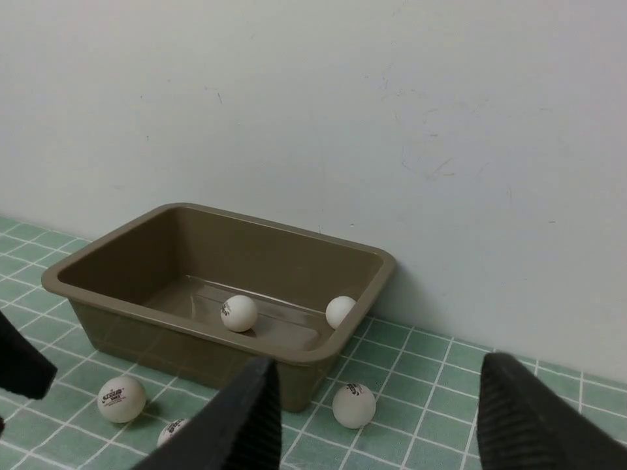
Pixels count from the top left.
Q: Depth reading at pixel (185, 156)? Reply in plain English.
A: In camera coordinates, pixel (185, 156) has a depth of 0.748 metres.
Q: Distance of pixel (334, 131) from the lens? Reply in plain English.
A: From the lens, pixel (334, 131) is about 0.648 metres away.
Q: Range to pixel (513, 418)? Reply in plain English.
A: The distance from the camera to pixel (513, 418) is 0.093 metres.
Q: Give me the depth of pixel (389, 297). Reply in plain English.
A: Pixel (389, 297) appears at a camera distance of 0.713 metres.
